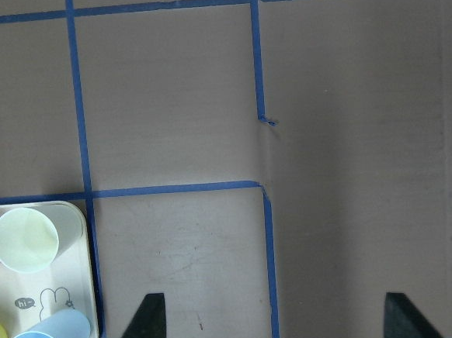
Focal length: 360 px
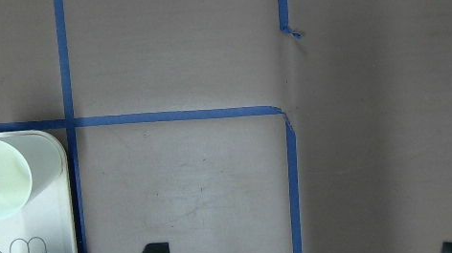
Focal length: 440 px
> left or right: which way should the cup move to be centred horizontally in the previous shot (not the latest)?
right
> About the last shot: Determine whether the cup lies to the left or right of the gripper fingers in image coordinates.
left
